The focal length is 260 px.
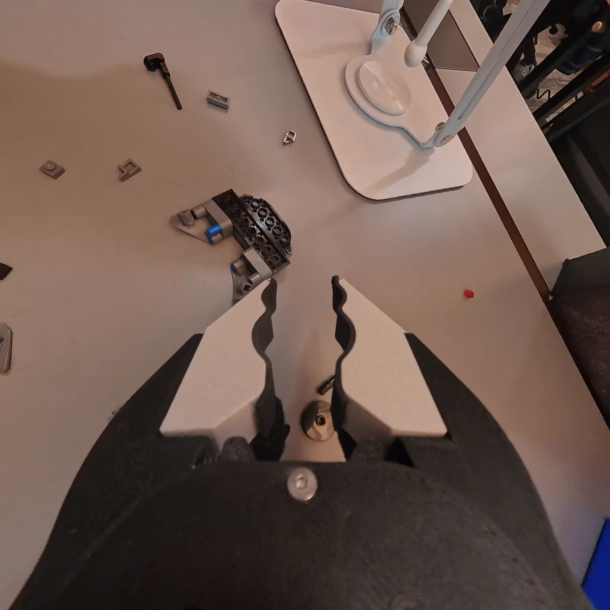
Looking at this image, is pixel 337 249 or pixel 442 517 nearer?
pixel 442 517

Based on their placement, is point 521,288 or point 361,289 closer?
point 361,289

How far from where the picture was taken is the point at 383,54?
0.277 metres

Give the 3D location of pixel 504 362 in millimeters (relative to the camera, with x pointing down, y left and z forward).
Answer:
(51, -180, 232)

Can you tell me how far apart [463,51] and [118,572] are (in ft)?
1.799

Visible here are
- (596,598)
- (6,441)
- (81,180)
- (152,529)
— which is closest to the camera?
(152,529)

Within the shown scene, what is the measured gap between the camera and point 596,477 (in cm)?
23.2

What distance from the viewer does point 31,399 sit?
12.6cm

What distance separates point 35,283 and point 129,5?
0.228 m

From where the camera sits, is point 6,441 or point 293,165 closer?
point 6,441

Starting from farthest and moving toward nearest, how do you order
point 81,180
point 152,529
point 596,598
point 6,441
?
1. point 596,598
2. point 81,180
3. point 6,441
4. point 152,529

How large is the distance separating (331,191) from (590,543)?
1.185ft

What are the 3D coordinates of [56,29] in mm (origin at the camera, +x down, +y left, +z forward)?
(-188, 169, 175)

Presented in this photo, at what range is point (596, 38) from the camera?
3.828ft

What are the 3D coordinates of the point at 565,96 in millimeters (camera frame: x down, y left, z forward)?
(-1037, -1292, 1272)

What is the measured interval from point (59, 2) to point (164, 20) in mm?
66

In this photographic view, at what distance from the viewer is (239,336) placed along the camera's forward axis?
9.1 cm

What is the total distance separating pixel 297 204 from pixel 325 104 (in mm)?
112

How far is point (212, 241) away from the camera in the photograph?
0.554 feet

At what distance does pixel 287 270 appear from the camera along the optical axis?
7.36 inches

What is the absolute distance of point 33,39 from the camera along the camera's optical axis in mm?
169

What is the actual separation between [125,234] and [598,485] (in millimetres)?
433

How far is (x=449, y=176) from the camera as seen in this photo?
0.874 feet
